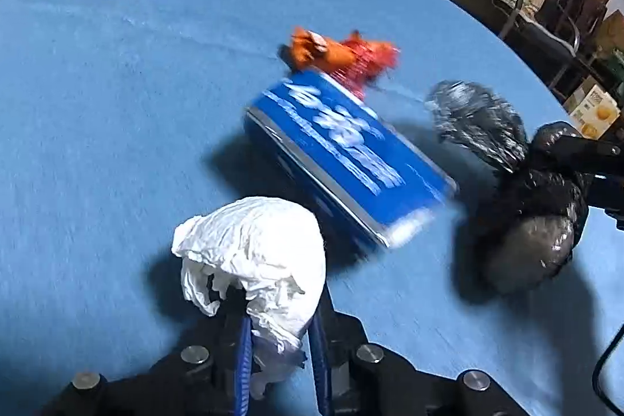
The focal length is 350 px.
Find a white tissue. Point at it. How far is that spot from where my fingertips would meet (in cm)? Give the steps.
Where the fingertips would meet: pixel (274, 290), depth ≈ 13.1 cm
White tissue: pixel (259, 245), depth ≈ 9.7 cm
Ahead = object depth - fingertip depth = 9.7 - 13.1 = -3.4 cm
Right of the fingertips ≈ -0.4 cm
Down from the fingertips ≈ -2.2 cm
Distance = √(ahead² + right² + down²) = √((-3.4)² + (-0.4)² + (-2.2)²) = 4.1 cm
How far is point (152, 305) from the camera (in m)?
0.13
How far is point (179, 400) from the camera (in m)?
0.06
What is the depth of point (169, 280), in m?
0.13
